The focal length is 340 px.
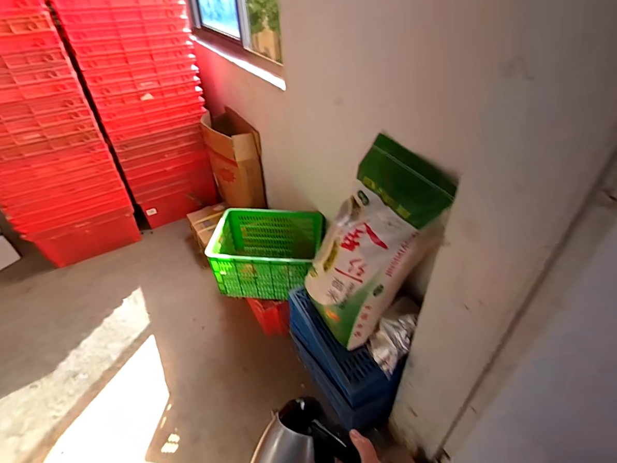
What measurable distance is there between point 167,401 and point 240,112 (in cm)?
170.4

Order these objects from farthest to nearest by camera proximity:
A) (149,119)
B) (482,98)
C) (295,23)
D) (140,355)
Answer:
(149,119), (140,355), (295,23), (482,98)

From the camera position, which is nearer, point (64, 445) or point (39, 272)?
point (64, 445)

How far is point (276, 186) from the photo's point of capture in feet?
6.747

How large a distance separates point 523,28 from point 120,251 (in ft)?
7.982

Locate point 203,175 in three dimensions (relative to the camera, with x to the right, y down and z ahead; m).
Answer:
(-0.774, -0.413, 2.466)

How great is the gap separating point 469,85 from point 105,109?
2.016 m

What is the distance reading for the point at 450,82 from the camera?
63.3cm

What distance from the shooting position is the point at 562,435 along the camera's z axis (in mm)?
715

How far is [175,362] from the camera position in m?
1.647

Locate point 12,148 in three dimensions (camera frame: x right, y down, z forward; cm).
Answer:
(-151.1, -42.4, 171.1)

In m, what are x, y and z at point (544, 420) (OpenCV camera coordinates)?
(0.518, 0.413, 0.735)

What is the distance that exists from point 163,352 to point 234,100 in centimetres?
158.2

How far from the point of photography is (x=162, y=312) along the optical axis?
6.188 ft

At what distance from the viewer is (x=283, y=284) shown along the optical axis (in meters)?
1.492

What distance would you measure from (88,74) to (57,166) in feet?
1.733

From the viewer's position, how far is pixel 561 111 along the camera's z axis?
17.55 inches

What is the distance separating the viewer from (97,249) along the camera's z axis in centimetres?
221.0

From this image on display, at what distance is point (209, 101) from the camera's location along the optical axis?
255.5 cm

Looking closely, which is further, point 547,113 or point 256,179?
point 256,179

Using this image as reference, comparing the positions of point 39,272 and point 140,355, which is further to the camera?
point 39,272

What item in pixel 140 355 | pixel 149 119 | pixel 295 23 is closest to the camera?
pixel 295 23

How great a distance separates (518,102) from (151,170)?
2213 mm
